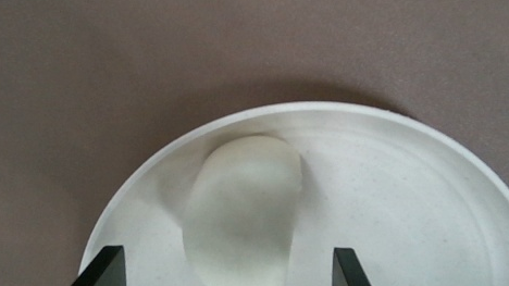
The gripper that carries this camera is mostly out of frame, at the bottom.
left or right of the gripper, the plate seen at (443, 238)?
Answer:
From what I can see, right.
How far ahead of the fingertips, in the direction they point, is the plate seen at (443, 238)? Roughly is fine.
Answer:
About 2 centimeters.
